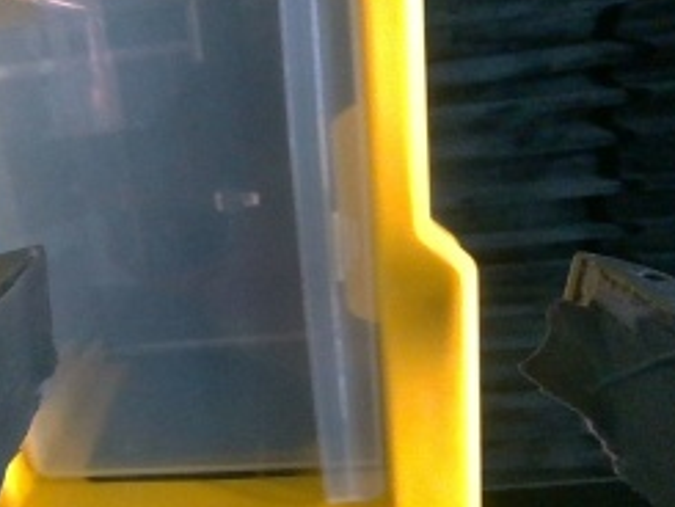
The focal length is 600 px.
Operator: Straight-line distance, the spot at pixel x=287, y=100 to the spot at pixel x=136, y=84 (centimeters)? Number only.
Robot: 3.0
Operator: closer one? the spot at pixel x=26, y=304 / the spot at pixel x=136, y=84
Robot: spot at pixel x=26, y=304
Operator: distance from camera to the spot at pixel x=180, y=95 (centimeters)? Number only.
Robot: 11.1
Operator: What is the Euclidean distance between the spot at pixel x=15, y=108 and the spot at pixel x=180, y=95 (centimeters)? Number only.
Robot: 3.3
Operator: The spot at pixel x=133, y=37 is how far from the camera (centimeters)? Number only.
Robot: 10.6
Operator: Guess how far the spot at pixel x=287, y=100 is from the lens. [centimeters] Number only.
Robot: 10.5
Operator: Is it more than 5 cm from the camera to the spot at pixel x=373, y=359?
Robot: yes
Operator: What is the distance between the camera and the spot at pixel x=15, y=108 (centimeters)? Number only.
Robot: 10.8
